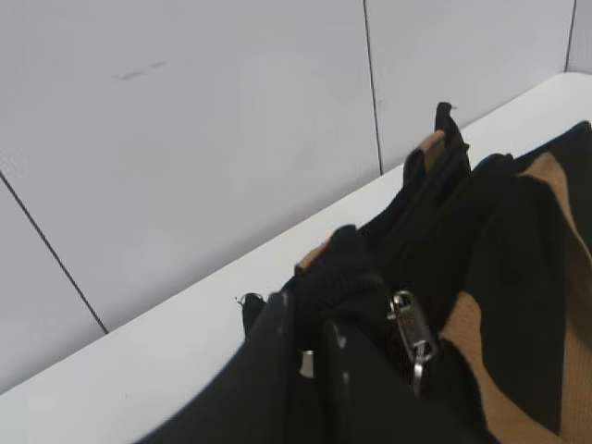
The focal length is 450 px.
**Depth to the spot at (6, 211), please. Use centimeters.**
Approximately 38 centimeters.

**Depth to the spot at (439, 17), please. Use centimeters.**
Approximately 57 centimeters.

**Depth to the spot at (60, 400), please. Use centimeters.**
Approximately 41 centimeters.

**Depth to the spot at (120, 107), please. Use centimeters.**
Approximately 40 centimeters.

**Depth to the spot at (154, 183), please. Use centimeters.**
Approximately 45 centimeters.

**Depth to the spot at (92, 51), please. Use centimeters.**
Approximately 37 centimeters.

